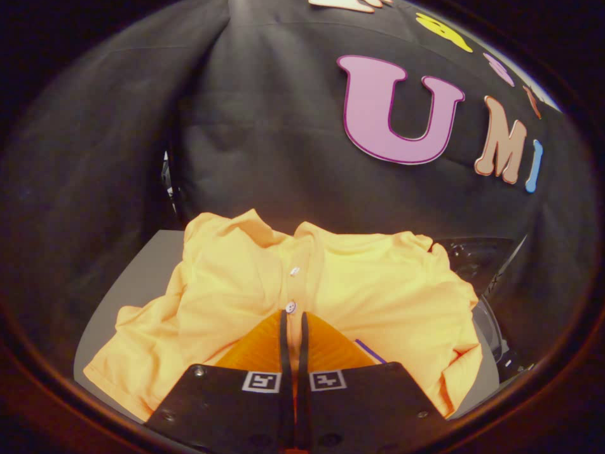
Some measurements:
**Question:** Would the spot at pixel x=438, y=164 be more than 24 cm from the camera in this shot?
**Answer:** yes

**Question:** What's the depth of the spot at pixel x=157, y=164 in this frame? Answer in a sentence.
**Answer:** It's 31 cm away.

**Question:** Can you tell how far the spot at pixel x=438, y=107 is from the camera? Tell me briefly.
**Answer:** Around 32 cm.

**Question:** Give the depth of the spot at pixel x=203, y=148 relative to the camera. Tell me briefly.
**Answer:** Close to 40 cm.

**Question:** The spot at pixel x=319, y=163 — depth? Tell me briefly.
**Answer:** About 44 cm from the camera.

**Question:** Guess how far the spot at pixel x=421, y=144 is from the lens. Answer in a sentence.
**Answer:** Its depth is about 40 cm.

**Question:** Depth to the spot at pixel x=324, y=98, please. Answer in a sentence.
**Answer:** It's roughly 36 cm from the lens.

